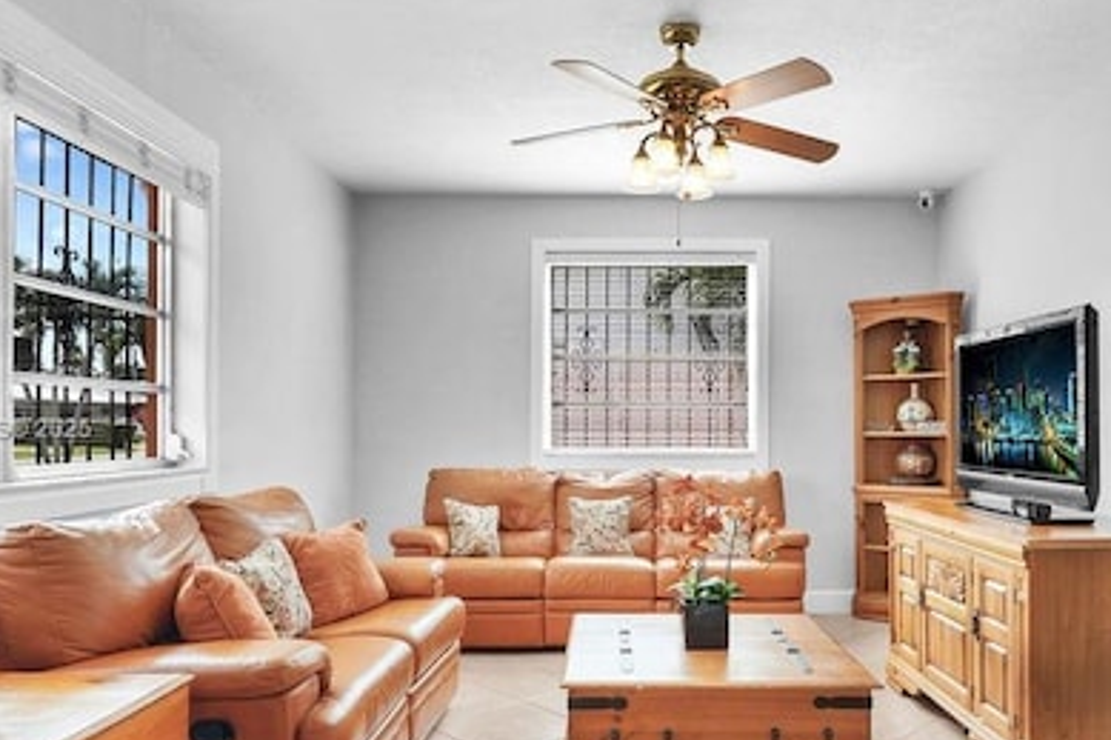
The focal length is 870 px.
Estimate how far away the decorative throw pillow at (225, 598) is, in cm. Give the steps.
Endpoints: (175, 624), (273, 624)
Physical span ≈ 28.4 cm
Apparent span = 273 - 175 = 98 px
Depth = focal length * physical span / apparent span = 870 * 28.4 / 98 = 252.1 cm
